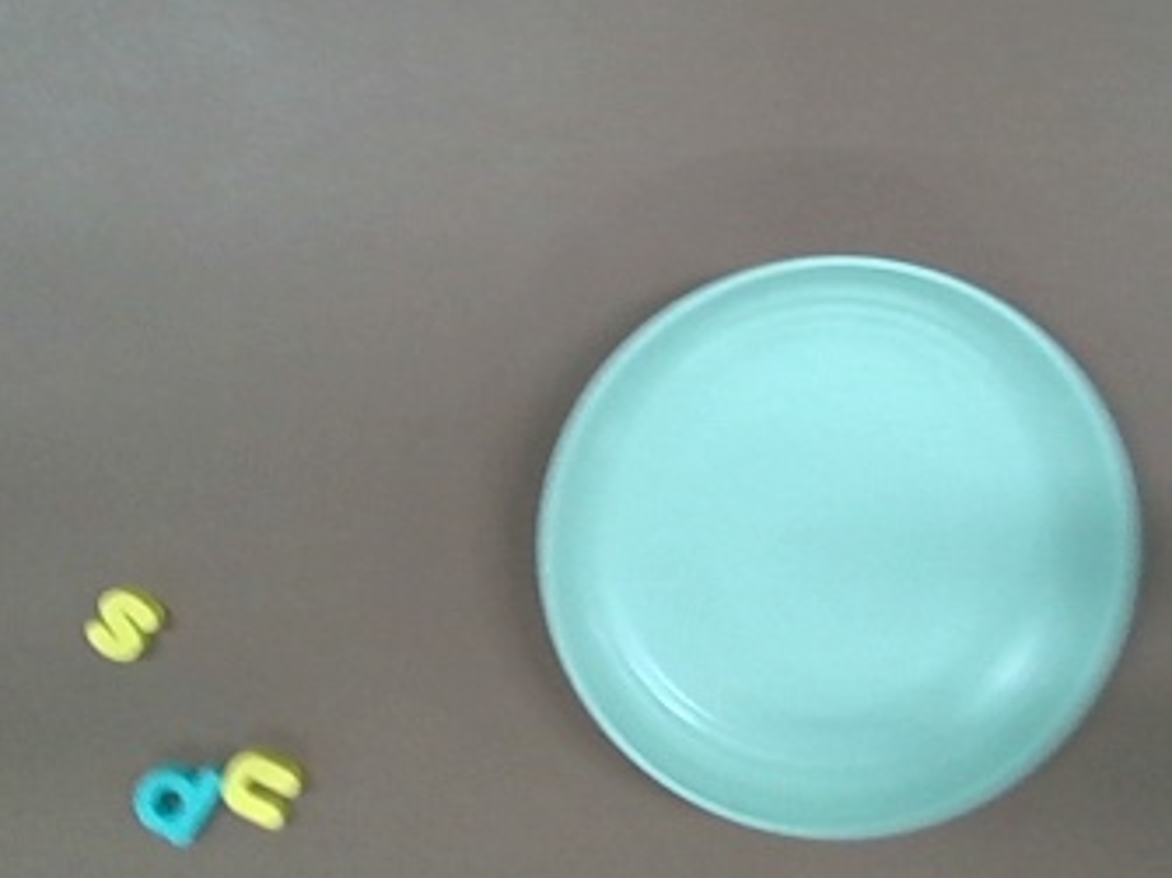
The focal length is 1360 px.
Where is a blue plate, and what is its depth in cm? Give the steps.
Location: (841, 508)
Edge pixels: (540, 549), (1135, 549)
Apparent span = 1135 - 540 = 595 px
Real span ≈ 20.0 cm
Depth = focal length × real span / apparent span = 1360 × 20.0 / 595 = 45.7 cm
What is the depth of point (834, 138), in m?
0.458
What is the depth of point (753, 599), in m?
0.476
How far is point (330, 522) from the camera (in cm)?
47.8
